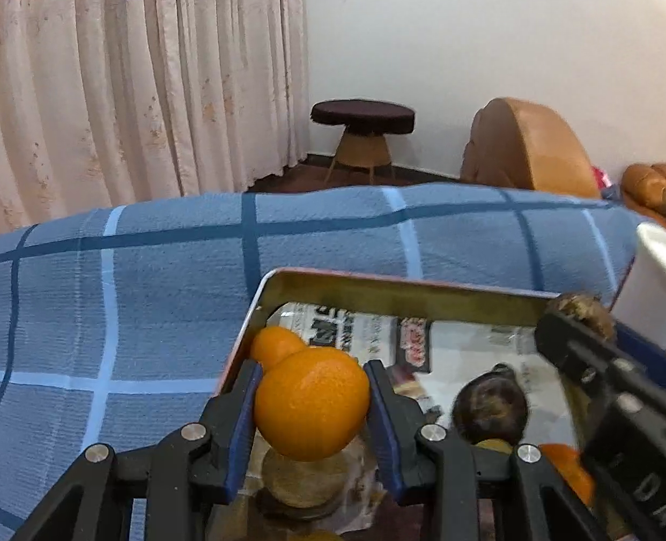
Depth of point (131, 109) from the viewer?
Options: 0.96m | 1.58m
0.96m

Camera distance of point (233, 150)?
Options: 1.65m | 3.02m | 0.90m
1.65m

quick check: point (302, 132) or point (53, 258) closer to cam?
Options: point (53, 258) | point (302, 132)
point (53, 258)

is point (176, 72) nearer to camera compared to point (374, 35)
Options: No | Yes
Yes

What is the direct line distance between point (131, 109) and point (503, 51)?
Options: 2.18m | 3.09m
2.18m

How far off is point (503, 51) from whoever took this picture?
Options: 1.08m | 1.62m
1.62m

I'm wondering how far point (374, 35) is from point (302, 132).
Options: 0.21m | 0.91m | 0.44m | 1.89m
0.91m

